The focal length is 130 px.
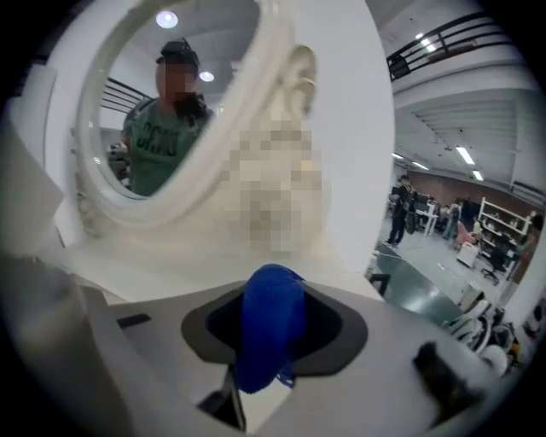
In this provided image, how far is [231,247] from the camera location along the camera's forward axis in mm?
217

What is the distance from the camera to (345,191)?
0.748 feet

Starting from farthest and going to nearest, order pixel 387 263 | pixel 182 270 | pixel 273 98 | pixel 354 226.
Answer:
pixel 387 263 → pixel 354 226 → pixel 182 270 → pixel 273 98

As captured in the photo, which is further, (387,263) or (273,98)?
(387,263)

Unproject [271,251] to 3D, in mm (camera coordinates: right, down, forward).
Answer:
(-4, 58, 215)

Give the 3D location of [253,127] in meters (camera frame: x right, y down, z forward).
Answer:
(-0.028, -0.121, 0.153)

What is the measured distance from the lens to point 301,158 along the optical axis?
0.176 meters

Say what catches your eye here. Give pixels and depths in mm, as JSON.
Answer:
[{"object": "bunched cloth", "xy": [268, 329], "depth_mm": 61}]

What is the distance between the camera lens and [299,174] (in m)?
0.183

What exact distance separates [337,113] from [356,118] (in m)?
0.044

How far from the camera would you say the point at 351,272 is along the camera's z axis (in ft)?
0.977

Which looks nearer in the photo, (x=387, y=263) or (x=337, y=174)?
(x=337, y=174)

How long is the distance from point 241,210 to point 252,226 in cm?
3.2

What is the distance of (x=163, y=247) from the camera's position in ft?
0.685

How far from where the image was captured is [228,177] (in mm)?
178

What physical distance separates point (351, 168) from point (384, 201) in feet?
0.428

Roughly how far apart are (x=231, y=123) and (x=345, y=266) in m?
0.373

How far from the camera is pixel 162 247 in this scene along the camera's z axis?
0.209 meters
